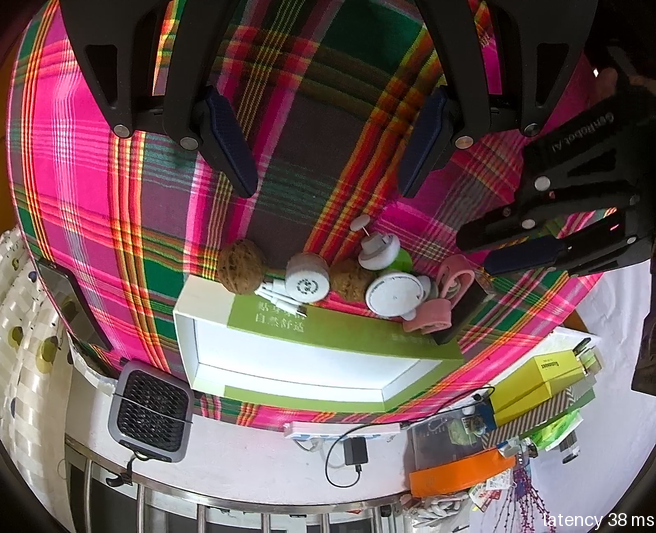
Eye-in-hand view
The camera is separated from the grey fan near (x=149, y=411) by 22.1 cm.
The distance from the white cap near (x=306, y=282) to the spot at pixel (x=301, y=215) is 3.9 cm.
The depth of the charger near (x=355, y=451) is 41.9 cm.
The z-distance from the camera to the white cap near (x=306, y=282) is 14.9 cm.
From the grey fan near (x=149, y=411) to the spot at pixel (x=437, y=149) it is 39.1 cm.
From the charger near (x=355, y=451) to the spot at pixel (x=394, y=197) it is 52.8 cm.
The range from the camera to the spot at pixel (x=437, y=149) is 7.5 cm.
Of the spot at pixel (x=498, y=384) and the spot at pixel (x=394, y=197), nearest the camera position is the spot at pixel (x=394, y=197).
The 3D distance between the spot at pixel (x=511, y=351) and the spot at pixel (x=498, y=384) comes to 17.8 cm.
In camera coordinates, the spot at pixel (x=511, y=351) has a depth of 29.7 cm.
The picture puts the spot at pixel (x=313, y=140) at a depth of 11.5 cm.
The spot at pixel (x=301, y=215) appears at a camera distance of 14.2 cm.
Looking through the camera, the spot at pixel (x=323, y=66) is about 9.1 cm away.
